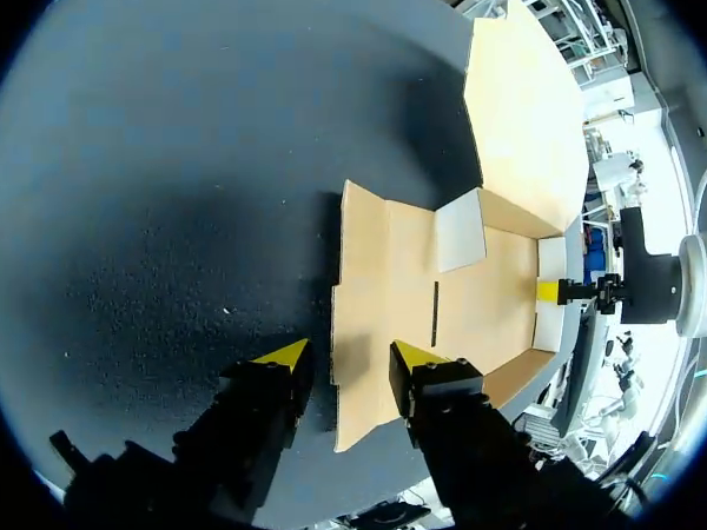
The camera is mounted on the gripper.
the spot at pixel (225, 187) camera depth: 10 cm
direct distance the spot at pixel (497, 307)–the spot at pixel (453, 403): 16 cm
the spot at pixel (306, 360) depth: 10 cm
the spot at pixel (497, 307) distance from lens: 19 cm
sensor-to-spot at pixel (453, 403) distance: 7 cm
